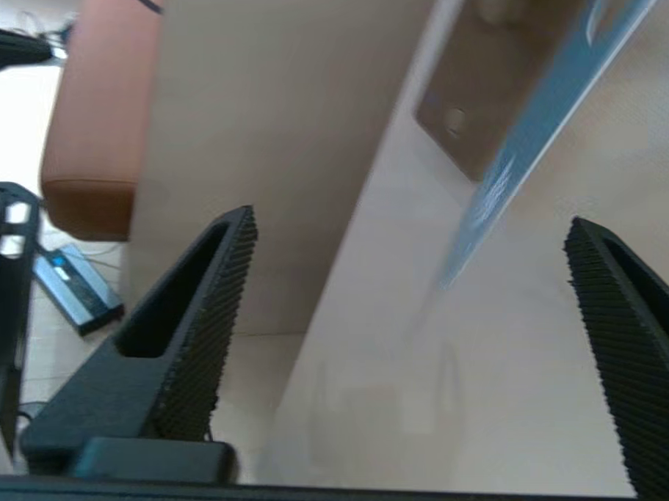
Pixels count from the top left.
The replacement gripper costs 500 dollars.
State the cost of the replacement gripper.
The replacement gripper costs 500 dollars.
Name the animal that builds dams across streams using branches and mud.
The beaver builds dams across streams using branches and mud.
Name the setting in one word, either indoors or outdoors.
Indoors
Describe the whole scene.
Two black, ridged gripper fingers reach in from the lower left and the right, over a pale, slightly shiny surface. A thin bluish strip with a brownish metallic-looking part stands between them at the upper right. In the background on the left are a brown padded object and a blue and black box on a light tiled floor.
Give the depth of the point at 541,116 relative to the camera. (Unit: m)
Around 0.240 metres
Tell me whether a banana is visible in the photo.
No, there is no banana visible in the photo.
